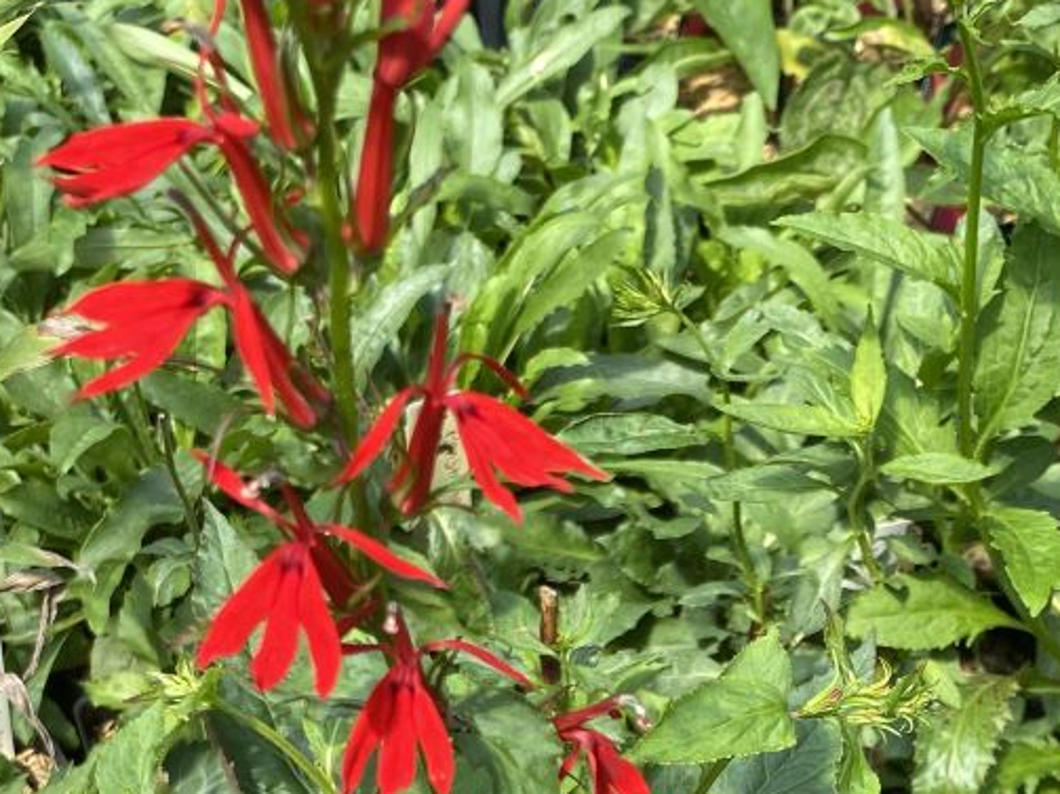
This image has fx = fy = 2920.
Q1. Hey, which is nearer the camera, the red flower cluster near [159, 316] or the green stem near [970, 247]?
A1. the red flower cluster

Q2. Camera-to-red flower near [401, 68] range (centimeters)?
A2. 65.5 cm

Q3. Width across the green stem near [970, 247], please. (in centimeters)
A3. 0.5 cm

